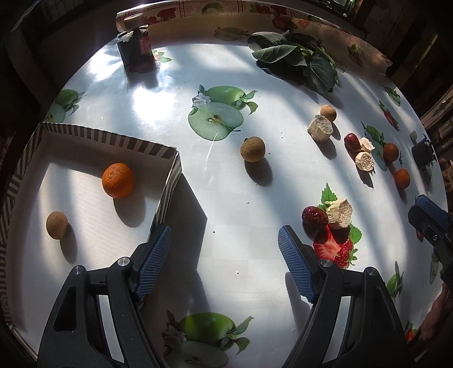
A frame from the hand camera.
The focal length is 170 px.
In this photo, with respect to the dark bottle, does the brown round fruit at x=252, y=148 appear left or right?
right
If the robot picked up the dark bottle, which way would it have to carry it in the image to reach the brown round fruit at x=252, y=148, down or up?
down
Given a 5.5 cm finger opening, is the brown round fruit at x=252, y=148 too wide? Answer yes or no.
No.
